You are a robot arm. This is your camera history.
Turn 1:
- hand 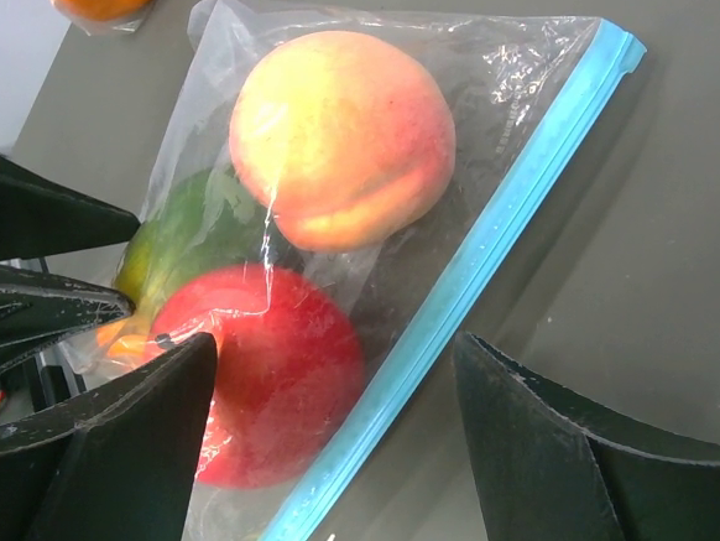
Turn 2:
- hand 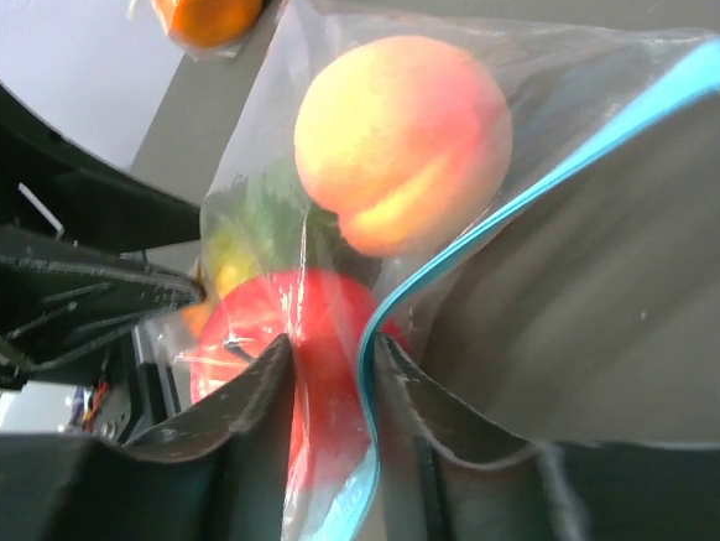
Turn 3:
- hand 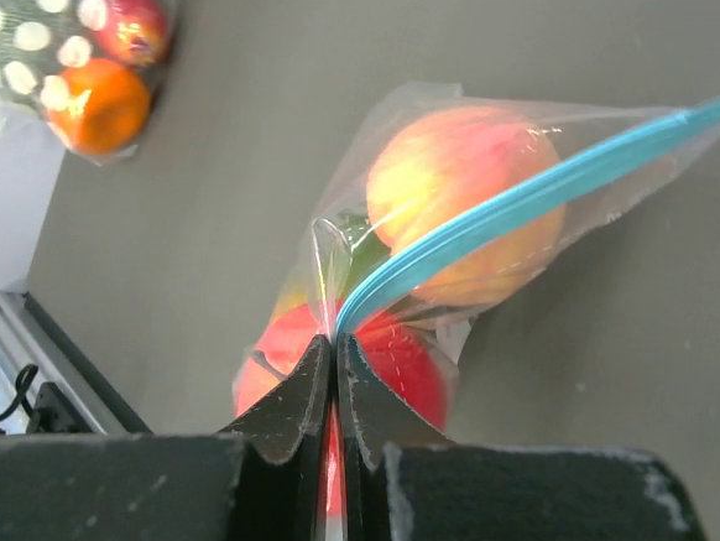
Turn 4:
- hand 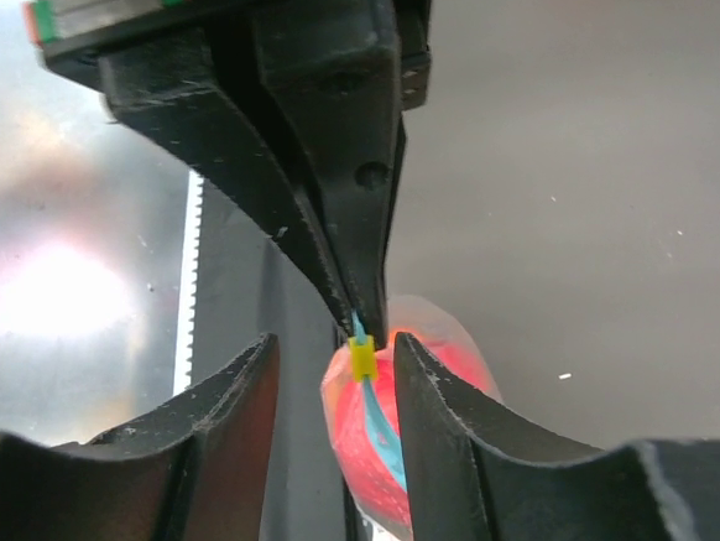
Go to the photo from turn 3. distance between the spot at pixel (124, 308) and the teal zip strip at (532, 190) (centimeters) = 41
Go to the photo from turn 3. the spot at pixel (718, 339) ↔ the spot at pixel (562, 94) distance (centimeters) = 13
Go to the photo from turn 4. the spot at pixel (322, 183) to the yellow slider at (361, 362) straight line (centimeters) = 7
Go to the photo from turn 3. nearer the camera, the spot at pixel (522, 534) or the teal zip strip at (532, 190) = spot at pixel (522, 534)
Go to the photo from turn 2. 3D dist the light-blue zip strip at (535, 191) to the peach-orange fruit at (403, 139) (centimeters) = 5
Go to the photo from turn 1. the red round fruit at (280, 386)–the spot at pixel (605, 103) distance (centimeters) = 13
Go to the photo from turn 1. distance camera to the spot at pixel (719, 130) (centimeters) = 14
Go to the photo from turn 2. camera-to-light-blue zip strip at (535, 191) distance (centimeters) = 17
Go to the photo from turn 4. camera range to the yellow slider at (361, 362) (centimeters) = 16
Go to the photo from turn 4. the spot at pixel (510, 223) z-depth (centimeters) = 39
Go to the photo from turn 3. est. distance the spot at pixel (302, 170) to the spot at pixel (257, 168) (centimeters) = 5
